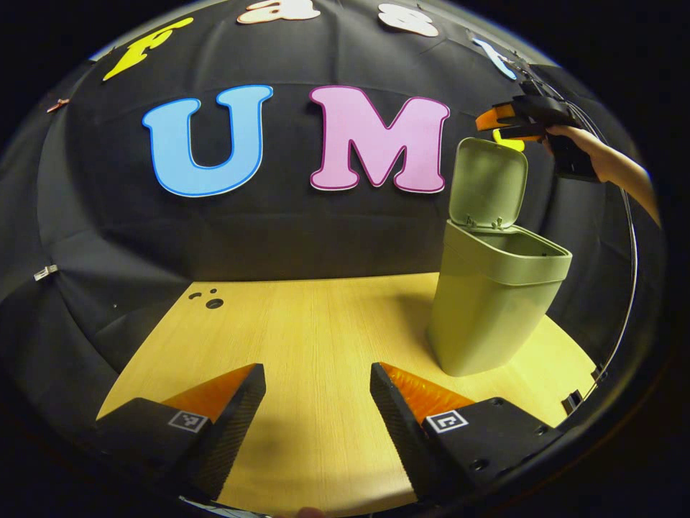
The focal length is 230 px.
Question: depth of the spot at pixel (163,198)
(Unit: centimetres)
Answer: Looks like 41.6 centimetres.

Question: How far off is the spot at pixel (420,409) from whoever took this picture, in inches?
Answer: Depth: 3.2 inches.

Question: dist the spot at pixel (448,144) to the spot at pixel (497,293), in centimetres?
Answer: Around 44.7 centimetres, point to point.

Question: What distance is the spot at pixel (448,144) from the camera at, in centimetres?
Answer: Roughly 48.6 centimetres.

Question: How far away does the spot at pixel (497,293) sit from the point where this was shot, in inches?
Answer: About 10.5 inches.

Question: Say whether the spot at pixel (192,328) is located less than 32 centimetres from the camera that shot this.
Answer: No

